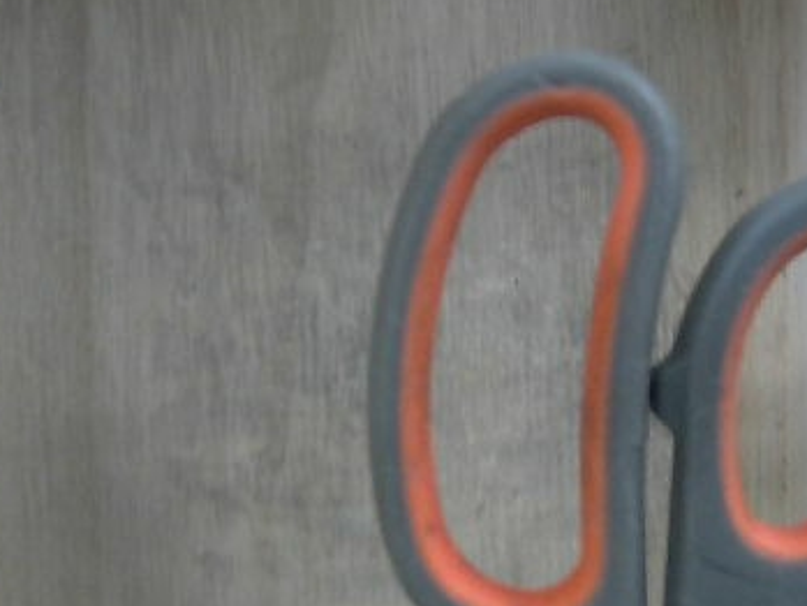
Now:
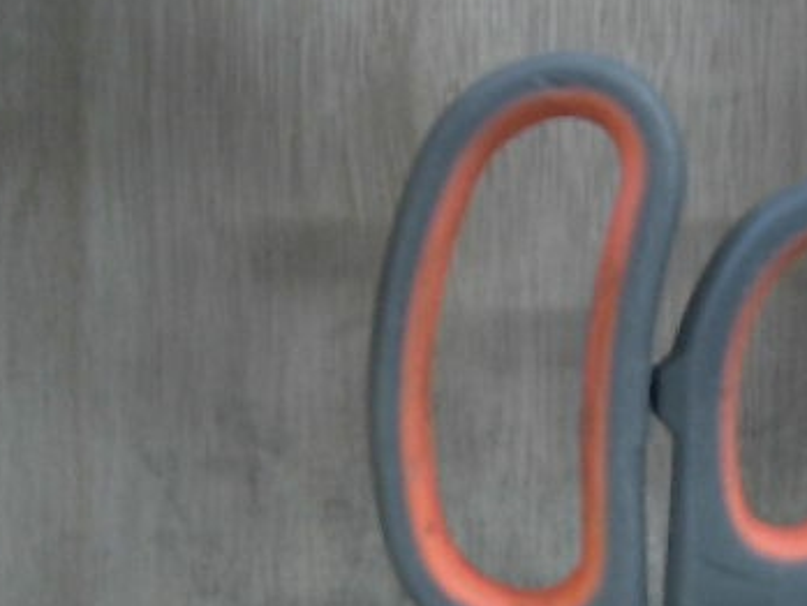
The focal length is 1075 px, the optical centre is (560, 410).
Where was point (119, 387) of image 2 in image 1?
[115, 134]
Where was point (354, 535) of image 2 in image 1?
[298, 246]
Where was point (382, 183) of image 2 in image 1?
out of view
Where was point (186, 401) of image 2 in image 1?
[167, 144]
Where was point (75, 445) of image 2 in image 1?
[83, 179]
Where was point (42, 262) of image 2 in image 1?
[55, 40]
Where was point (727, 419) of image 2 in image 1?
moved
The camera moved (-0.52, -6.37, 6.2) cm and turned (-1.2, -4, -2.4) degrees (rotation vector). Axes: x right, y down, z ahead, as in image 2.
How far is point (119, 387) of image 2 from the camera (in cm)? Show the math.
Same point in image 1: (115, 134)
Lens distortion: small
With the camera's turn undone = (115, 134) rotated by (1.2, 4, 2.4) degrees = (210, 101)
Parallax in y = 101 - 387 = -286 px
Pixels from centre = 101 - 410 = -309 px
Depth = (focal length × move down - pixels from centre × move ahead) / parallax = (1075 × (-6.37) - (-309) × 6.2) / (-286) = (-6847.75 - (-1915.8)) / (-286) = -4931.95 / (-286) = 17.2 cm
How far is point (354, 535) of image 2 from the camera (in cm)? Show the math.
Same point in image 1: (298, 246)
Lens distortion: small
With the camera's turn undone = (298, 246) rotated by (1.2, 4, 2.4) degrees = (383, 216)
Parallax in y = 216 - 535 = -319 px
Pixels from centre = 216 - 410 = -194 px
Depth = (focal length × move down - pixels from centre × move ahead) / parallax = (1075 × (-6.37) - (-194) × 6.2) / (-319) = (-6847.75 - (-1202.8)) / (-319) = -5644.95 / (-319) = 17.7 cm
